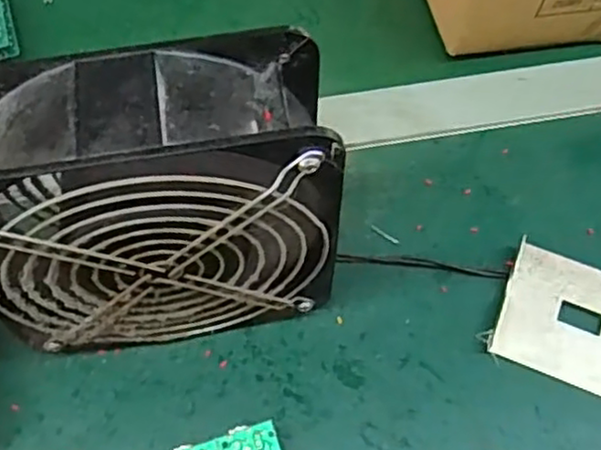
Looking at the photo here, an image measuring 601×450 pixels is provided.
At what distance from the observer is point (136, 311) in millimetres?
308

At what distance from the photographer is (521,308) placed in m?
0.35

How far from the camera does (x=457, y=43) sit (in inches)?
17.30

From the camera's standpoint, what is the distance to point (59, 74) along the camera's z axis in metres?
0.24

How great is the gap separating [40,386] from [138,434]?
0.06 metres

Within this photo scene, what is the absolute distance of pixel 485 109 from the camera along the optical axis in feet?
1.40

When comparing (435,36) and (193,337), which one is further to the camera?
(435,36)

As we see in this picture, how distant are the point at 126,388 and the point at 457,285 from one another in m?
0.18

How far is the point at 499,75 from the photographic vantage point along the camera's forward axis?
44.9cm

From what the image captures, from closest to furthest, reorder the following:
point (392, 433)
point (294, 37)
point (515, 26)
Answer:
point (294, 37) < point (392, 433) < point (515, 26)

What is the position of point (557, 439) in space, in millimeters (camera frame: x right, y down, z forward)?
(119, 100, 328)

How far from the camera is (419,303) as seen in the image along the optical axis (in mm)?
359

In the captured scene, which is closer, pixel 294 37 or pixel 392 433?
pixel 294 37

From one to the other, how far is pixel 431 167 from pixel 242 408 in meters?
0.18

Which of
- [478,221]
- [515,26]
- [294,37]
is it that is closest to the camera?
[294,37]

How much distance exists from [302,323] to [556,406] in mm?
127

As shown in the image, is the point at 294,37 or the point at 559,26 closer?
the point at 294,37

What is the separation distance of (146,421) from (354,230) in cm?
14.7

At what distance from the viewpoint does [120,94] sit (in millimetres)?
232

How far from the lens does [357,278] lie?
14.27 inches

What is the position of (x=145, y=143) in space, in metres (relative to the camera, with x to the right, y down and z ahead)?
(-0.051, -0.027, 0.222)

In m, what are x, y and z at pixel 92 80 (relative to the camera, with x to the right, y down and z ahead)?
(-0.073, -0.051, 0.236)

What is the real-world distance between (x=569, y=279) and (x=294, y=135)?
0.668 feet
